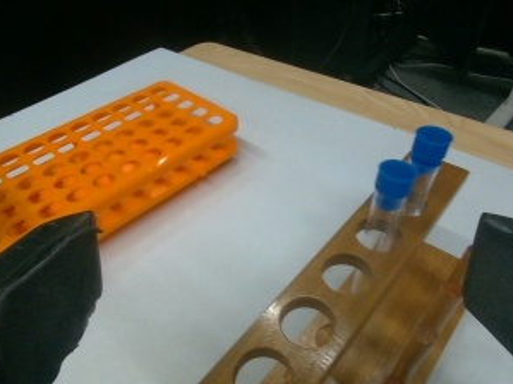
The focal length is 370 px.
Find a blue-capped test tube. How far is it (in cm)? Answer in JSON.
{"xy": [397, 172], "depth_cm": 16.1}
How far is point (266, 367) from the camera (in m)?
0.23
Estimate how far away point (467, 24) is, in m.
1.44
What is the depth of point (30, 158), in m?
0.32
